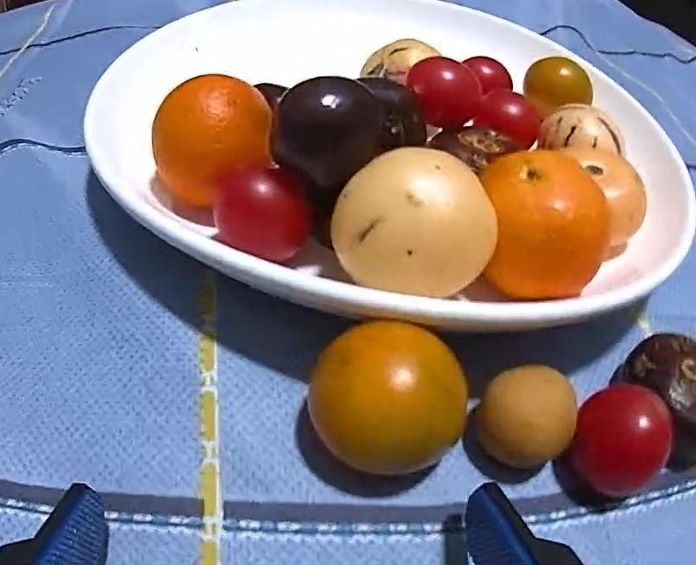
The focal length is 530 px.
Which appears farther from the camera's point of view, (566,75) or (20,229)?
(566,75)

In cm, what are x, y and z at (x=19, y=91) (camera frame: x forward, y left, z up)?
(26.1, 19.4, 12.5)

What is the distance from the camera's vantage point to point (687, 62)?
15.91 inches

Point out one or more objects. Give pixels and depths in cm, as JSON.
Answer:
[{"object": "yellow-orange fruit", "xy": [388, 395], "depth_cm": 11.0}, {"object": "white oval plate", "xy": [257, 38], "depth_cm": 26.6}, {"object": "dark brown fruit", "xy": [681, 385], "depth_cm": 13.5}, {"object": "red tomato", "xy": [621, 438], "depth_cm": 11.6}, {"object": "small tan fruit", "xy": [526, 417], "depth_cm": 12.2}]

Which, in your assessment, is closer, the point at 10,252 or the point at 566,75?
the point at 10,252

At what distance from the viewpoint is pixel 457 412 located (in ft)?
0.385

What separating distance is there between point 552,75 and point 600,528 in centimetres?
20.1

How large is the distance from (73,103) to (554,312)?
0.255 metres

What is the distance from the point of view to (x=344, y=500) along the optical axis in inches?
4.86

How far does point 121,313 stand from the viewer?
15.3cm

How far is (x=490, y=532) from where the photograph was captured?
98 mm

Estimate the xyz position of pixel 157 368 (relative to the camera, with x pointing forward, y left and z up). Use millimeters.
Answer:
(143, 55, -24)

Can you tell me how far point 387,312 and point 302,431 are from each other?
0.041m

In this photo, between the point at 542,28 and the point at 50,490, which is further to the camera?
the point at 542,28

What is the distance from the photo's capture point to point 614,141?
19.5 cm

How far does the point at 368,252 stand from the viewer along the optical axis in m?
0.127

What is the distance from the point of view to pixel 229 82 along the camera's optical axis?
0.159 metres

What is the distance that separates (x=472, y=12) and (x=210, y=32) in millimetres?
154
